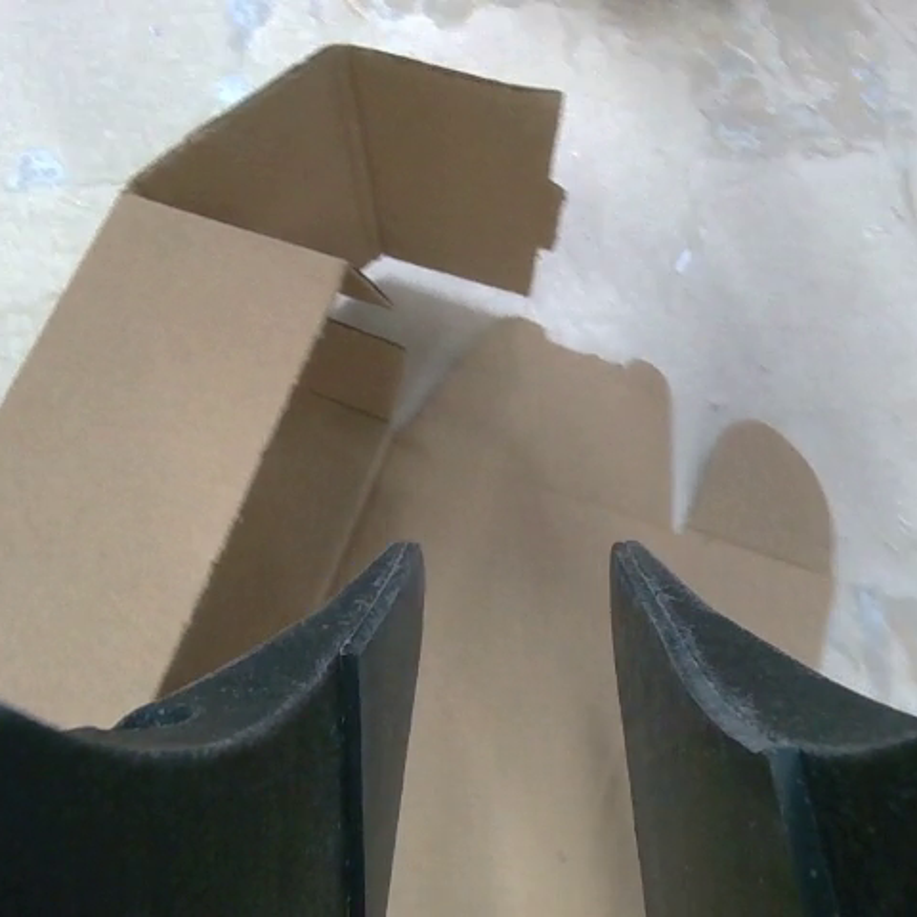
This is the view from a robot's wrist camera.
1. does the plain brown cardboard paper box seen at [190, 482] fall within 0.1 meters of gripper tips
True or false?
True.
